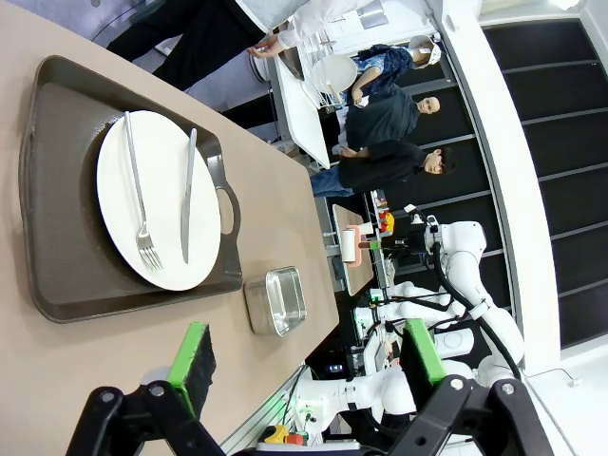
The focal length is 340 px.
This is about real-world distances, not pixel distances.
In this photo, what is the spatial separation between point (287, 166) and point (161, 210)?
2.108 ft

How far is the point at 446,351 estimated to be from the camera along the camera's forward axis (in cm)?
406.5

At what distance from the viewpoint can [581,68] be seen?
8.441 feet

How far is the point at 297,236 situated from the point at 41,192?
30.38 inches

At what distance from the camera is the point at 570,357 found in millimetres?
2705

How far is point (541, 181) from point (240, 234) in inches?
133.34

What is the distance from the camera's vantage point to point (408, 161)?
229.4 cm

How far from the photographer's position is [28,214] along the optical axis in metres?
0.251

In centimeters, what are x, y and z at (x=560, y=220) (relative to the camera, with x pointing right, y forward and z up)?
(261.1, 281.7, 12.4)

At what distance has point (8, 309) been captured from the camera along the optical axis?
8.53 inches

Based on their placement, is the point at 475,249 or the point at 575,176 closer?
the point at 475,249

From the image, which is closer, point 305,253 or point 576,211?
point 305,253

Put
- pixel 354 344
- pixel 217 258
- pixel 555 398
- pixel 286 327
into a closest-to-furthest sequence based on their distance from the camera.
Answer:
pixel 217 258, pixel 286 327, pixel 354 344, pixel 555 398

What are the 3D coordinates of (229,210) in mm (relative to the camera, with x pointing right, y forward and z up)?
(-142, 650, 43)

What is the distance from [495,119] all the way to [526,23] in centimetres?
133.0

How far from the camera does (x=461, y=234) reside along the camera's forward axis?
90.4cm

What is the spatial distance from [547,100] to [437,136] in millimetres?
1334

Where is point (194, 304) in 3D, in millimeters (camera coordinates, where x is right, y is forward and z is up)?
(-162, 489, -106)

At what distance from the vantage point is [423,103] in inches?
111.48

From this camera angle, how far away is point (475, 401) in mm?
97

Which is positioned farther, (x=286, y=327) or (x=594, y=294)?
(x=594, y=294)

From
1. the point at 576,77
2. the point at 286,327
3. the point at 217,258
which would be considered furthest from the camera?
the point at 576,77

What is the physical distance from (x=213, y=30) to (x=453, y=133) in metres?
3.052
